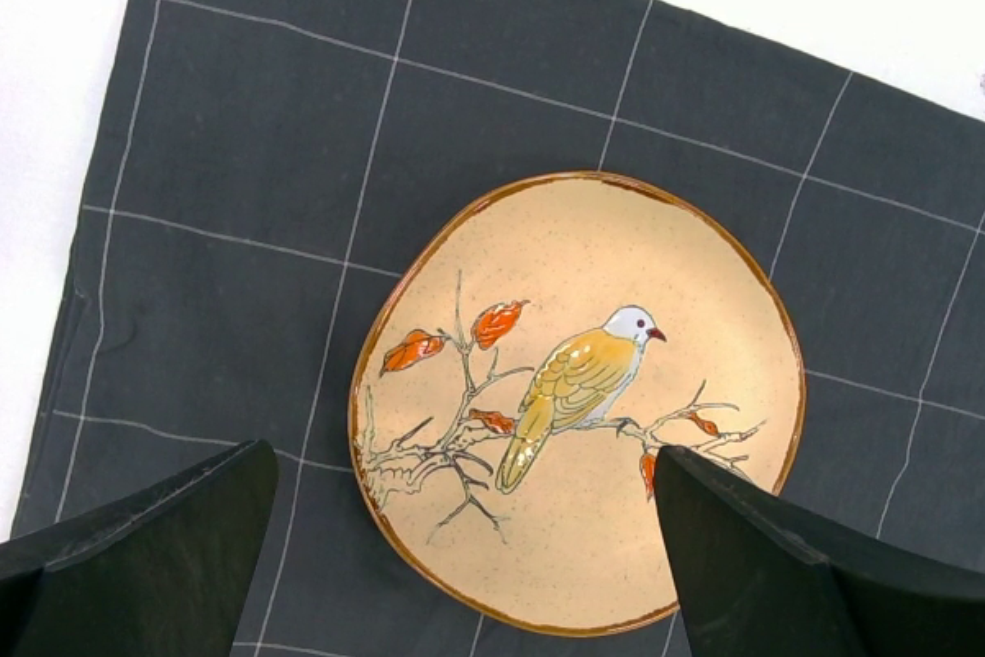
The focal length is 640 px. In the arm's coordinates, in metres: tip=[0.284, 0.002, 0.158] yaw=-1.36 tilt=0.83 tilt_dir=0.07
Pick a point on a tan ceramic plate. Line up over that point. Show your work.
Tan ceramic plate: pixel (522, 389)
Going straight down, the gripper lands at: (429, 401)
Gap right in the picture ~ 0.042 m
Gap up in the picture ~ 0.005 m
Picture right, in the arm's axes = (cos(yaw), sin(yaw)) = (cos(-1.36), sin(-1.36)) = (0.209, -0.978)
Picture up, in the arm's axes = (-sin(yaw), cos(yaw)) = (0.978, 0.209)
Move = gap right * picture right + gap up * picture up = 0.042 * (0.209, -0.978) + 0.005 * (0.978, 0.209) = (0.014, -0.040) m
Goal = tip + move = (0.284, 0.002) + (0.014, -0.040) = (0.298, -0.038) m
Length of the move = sqrt(0.014**2 + (-0.040)**2) = 0.042 m
Lined up before moving (within 0.02 m)? 0.042 >= 0.02, so no
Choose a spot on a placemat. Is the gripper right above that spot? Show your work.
Placemat: pixel (295, 131)
Going straight down, the gripper lands at: (429, 401)
Gap right in the picture ~ -0.055 m
Gap up in the picture ~ 0.114 m
Picture right, in the arm's axes = (cos(yaw), sin(yaw)) = (cos(-1.36), sin(-1.36)) = (0.209, -0.978)
Picture up, in the arm's axes = (-sin(yaw), cos(yaw)) = (0.978, 0.209)
Move = gap right * picture right + gap up * picture up = -0.055 * (0.209, -0.978) + 0.114 * (0.978, 0.209) = (0.100, 0.078) m
Goal = tip + move = (0.284, 0.002) + (0.100, 0.078) = (0.384, 0.080) m
Length of the move = sqrt(0.100**2 + 0.078**2) = 0.127 m
Lined up (within 0.02 m)? 0.127 >= 0.02, so no
